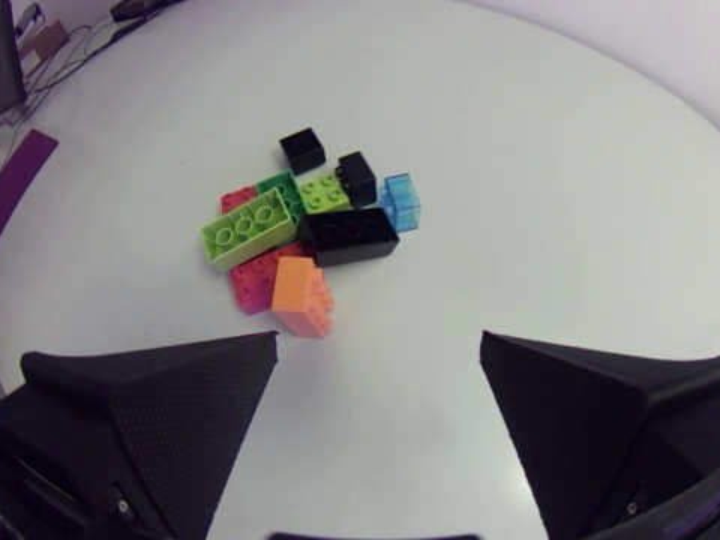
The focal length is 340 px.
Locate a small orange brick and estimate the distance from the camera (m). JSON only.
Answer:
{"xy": [303, 294], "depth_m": 0.179}

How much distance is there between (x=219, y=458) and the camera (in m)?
0.07

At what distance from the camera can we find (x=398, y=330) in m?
0.23

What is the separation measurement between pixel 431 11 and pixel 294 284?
0.51m

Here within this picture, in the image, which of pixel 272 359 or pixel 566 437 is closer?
pixel 566 437

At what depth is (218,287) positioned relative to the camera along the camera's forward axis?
0.25m

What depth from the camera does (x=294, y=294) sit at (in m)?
0.18

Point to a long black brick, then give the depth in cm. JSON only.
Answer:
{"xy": [353, 237], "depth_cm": 22.2}

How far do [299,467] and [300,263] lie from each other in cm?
13.4

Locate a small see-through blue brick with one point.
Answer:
[404,201]

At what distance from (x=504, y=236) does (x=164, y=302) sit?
0.28m

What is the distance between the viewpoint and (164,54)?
0.44 metres

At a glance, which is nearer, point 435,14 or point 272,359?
point 272,359

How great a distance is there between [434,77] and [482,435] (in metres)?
0.36

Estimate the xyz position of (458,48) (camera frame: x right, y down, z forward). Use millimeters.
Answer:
(126, -293, 371)

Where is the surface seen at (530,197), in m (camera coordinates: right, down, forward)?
(0.148, -0.063, 0.267)

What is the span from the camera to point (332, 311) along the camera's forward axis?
0.24 meters

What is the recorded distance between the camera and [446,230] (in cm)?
25.8

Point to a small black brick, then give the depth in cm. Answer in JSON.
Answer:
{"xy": [303, 147], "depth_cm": 27.4}

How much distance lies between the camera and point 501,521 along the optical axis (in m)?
0.17

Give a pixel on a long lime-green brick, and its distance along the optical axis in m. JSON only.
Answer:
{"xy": [249, 230], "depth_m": 0.224}

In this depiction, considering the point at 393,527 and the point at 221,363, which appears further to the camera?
the point at 393,527
